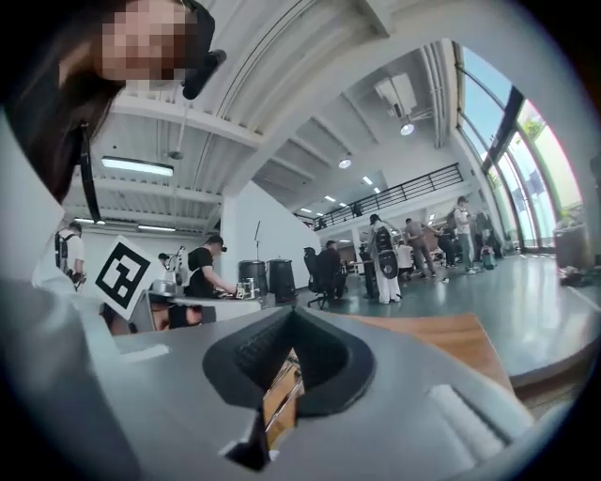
I'm trying to figure out how much farther back the surface at [208, 223] is than the surface at [253, 284]. Any idea?
approx. 2.17 meters

I'm trying to figure out how much farther back the surface at [257, 232] is than the surface at [377, 315]. Any idea?
approx. 1.09 meters

I'm trying to figure out how much farther back the surface at [265, 275] is than the surface at [412, 313]. Any idea?
approx. 1.76 meters

what is distance of the surface at [250, 237] to the camera
approx. 3.46 meters

